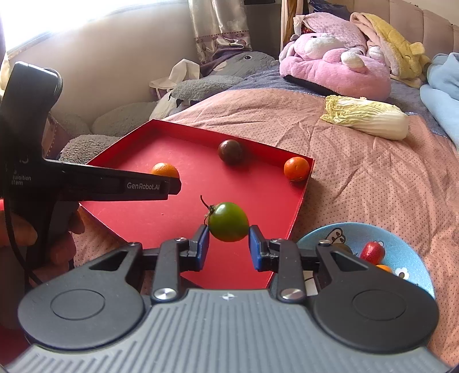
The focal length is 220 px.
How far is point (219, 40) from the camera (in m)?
1.333
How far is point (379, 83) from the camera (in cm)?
42.6
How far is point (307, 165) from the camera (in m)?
0.297
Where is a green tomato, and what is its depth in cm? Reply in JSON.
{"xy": [227, 220], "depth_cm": 13.6}
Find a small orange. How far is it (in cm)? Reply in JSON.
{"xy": [297, 167], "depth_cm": 29.5}
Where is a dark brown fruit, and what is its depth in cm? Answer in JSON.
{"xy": [230, 149], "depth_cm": 33.8}
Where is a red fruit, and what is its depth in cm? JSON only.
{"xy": [373, 253], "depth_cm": 19.0}
